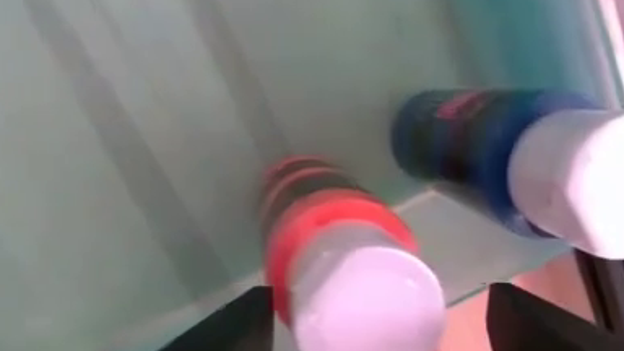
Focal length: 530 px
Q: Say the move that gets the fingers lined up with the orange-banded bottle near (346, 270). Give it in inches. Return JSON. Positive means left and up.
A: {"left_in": 0.4, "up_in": 0.6}
